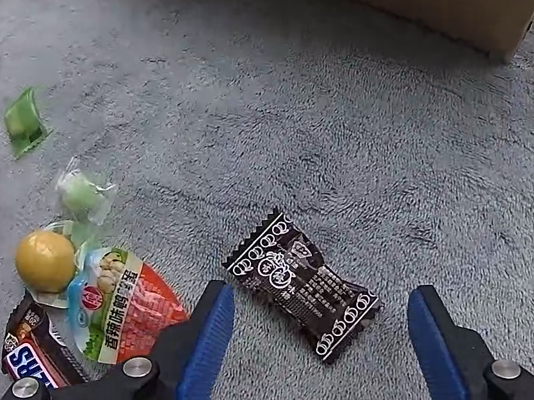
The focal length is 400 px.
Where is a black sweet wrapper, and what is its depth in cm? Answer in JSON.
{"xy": [305, 283], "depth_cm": 13.1}
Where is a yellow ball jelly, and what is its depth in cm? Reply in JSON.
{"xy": [43, 260], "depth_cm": 13.0}
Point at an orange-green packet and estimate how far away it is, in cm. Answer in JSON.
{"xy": [125, 302], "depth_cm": 12.2}
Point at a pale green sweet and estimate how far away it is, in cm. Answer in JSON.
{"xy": [78, 191], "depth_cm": 14.4}
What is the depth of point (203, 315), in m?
0.095
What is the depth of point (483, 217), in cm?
14.2
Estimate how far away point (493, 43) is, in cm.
16.1
